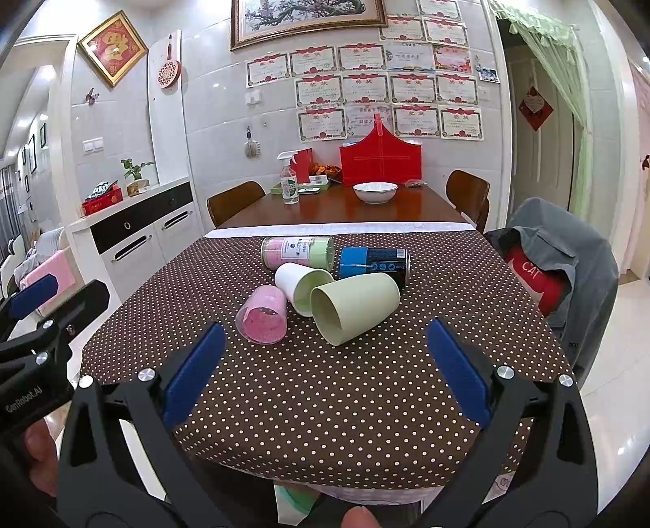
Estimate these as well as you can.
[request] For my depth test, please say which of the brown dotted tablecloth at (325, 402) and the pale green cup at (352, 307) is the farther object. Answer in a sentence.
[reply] As for the brown dotted tablecloth at (325, 402) and the pale green cup at (352, 307), the farther away is the pale green cup.
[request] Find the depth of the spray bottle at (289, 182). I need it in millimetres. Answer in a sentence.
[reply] The estimated depth of the spray bottle at (289, 182) from the camera is 972 millimetres.
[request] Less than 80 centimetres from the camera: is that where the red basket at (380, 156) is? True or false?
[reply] False.
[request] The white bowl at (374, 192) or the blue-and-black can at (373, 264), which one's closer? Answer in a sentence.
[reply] Comparing the blue-and-black can at (373, 264) with the white bowl at (374, 192), the nearer to the camera is the blue-and-black can.
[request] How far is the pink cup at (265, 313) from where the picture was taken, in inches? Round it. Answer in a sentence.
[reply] Along the camera's viewing axis, the pink cup at (265, 313) is 12 inches out.
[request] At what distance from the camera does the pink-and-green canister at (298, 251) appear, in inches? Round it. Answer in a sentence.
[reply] The z-distance from the camera to the pink-and-green canister at (298, 251) is 18 inches.
